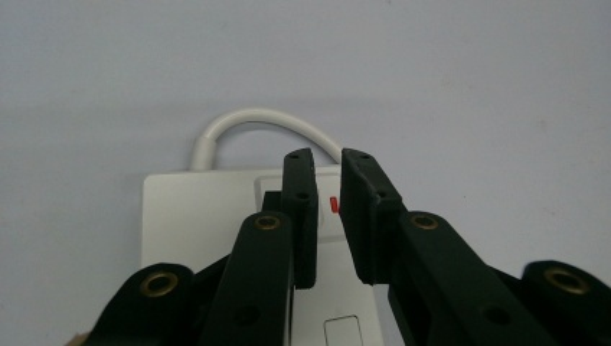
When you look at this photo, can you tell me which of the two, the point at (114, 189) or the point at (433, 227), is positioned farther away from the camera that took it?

The point at (114, 189)

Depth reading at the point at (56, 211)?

12.8 cm

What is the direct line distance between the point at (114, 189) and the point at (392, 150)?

14.2 cm

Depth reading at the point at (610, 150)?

22.6 cm

